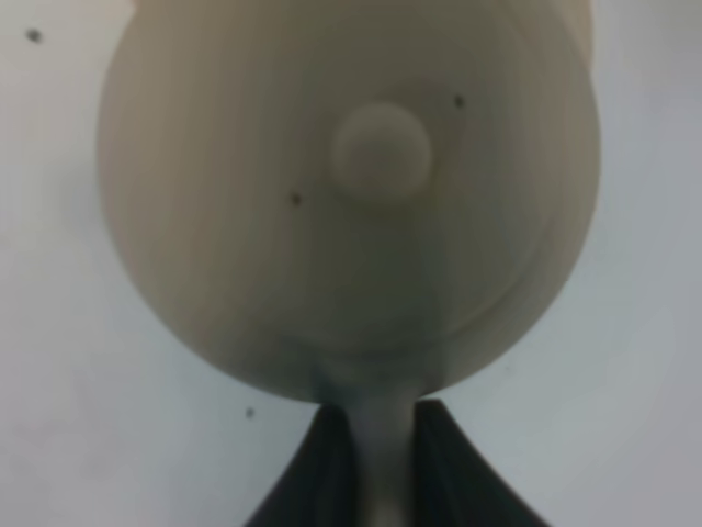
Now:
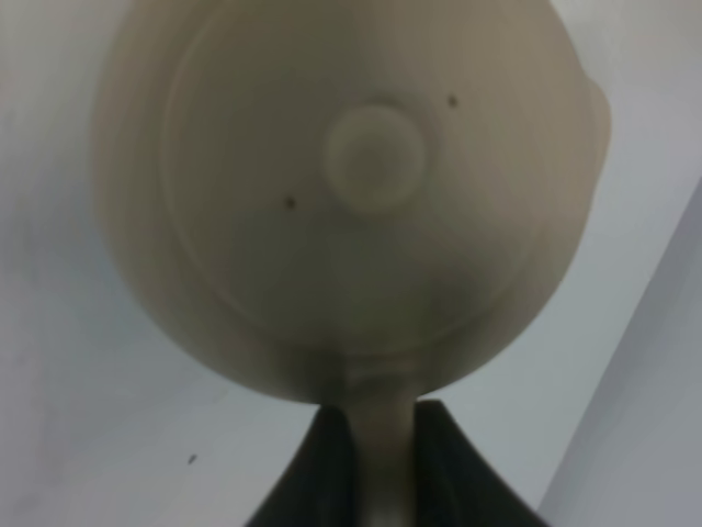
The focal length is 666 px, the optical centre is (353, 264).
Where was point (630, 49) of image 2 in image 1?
out of view
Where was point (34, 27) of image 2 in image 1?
out of view
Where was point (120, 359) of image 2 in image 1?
[120, 319]
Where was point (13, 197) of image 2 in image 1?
out of view
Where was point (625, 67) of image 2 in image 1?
out of view
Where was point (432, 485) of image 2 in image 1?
on the gripper
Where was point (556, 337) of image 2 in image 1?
[654, 237]
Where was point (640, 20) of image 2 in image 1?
out of view
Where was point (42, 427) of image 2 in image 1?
[71, 394]
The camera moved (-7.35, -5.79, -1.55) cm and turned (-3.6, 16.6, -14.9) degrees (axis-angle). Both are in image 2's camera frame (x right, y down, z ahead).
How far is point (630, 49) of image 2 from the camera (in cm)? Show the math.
Same point in image 1: out of view, so can't triangulate
Depth ~ 30.6 cm
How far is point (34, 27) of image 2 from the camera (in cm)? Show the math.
Same point in image 1: out of view, so can't triangulate
Depth ~ 15.9 cm
